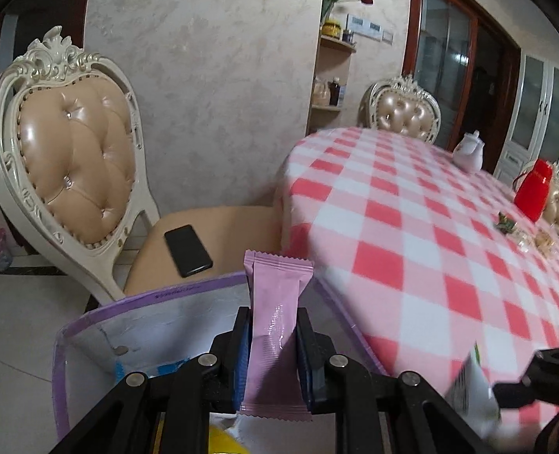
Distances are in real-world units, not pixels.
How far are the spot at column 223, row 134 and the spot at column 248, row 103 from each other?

roughly 0.171m

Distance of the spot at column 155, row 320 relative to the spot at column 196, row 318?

roughly 0.039m

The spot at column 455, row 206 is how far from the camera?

roughly 0.389m

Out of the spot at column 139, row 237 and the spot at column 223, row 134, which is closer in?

the spot at column 139, row 237

